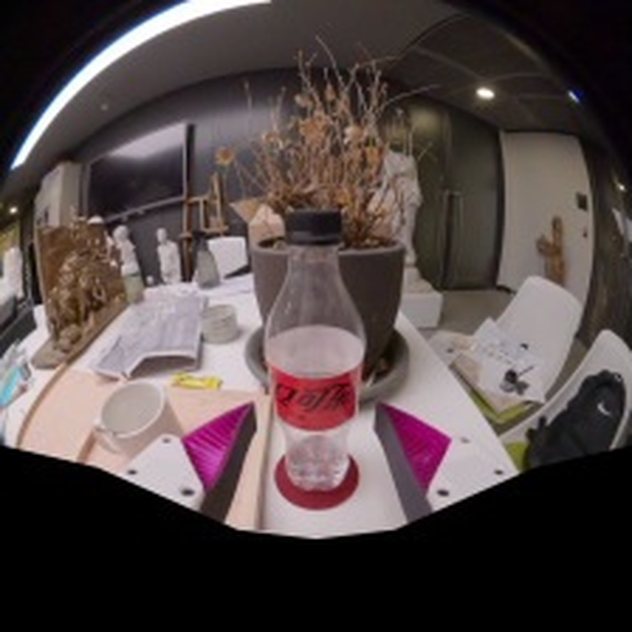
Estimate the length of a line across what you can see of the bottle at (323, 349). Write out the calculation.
Physical size: about 5.2 cm
Opposite edges: (266, 349), (362, 349)
Apparent size = 362 - 266 = 96 px
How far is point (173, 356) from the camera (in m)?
0.42
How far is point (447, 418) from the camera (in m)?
0.28
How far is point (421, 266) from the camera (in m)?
2.80
